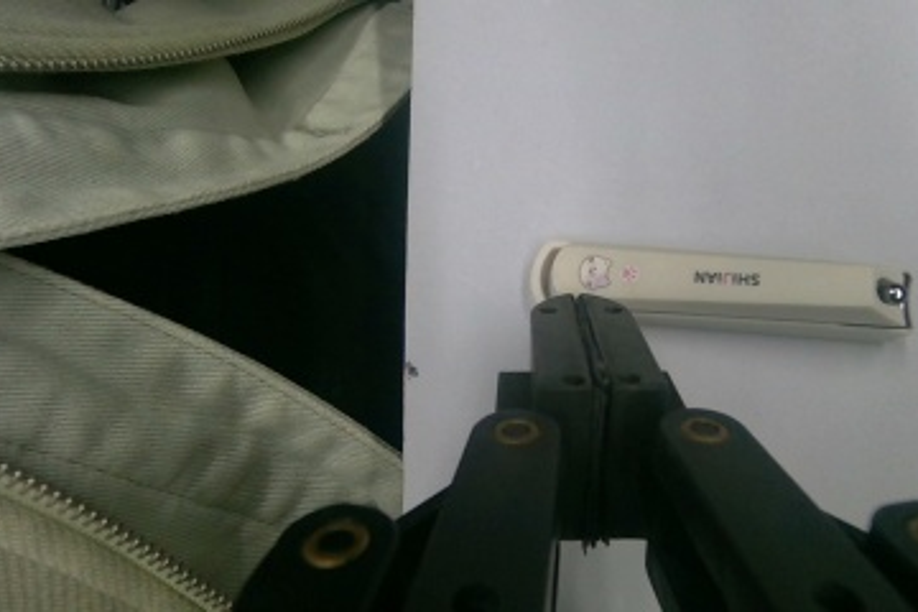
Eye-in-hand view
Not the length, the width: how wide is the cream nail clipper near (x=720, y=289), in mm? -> That'd be about 15 mm.
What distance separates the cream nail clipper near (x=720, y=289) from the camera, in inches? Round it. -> Around 4 in.
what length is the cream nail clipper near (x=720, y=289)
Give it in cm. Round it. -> Probably 7 cm.
